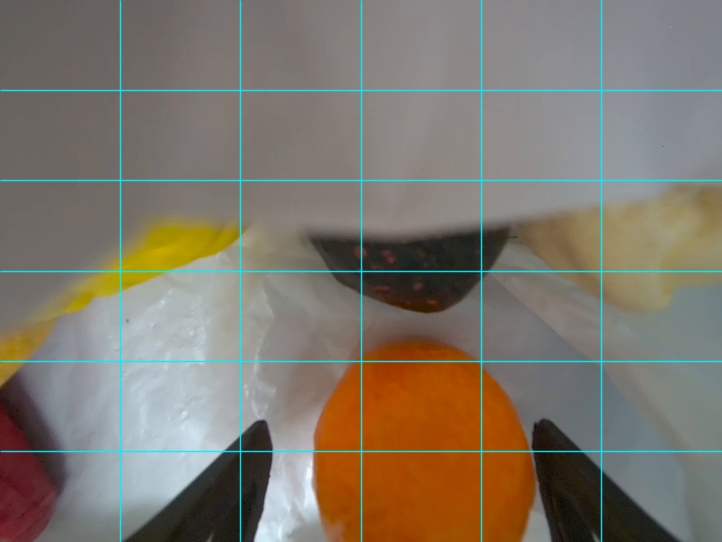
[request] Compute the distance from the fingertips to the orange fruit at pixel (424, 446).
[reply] 1.9 cm.
